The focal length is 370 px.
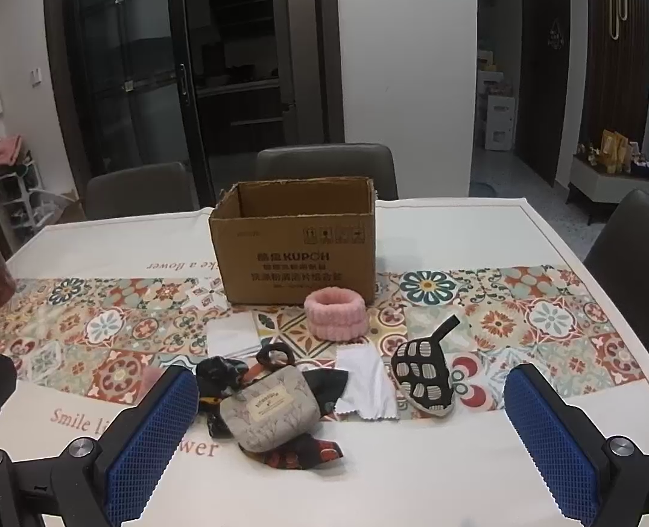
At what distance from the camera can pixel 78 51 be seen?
1428 millimetres

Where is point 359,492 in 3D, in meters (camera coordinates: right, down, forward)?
(0.031, 0.224, 0.314)

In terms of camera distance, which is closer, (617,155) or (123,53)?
(123,53)

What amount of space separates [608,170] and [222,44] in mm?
3544

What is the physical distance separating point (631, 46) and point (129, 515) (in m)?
3.09

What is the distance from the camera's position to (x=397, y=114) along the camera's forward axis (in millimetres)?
1489

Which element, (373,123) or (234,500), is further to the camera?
(373,123)

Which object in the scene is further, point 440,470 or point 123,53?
point 123,53

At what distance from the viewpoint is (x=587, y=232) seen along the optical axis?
6.505 feet

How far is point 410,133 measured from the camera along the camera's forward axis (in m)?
1.53

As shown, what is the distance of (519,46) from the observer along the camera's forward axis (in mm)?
2855

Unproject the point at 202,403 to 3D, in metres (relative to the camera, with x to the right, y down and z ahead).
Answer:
(-0.137, 0.154, 0.379)

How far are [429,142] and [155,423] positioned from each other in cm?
164.7

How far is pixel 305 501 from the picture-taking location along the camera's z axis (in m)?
0.31

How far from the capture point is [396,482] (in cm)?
31.7

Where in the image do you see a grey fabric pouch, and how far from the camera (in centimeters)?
[269,413], 36.1 centimeters

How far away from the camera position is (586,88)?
189.1 cm

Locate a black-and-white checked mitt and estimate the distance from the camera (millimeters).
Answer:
[424, 374], 371 millimeters

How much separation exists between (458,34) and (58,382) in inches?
66.47
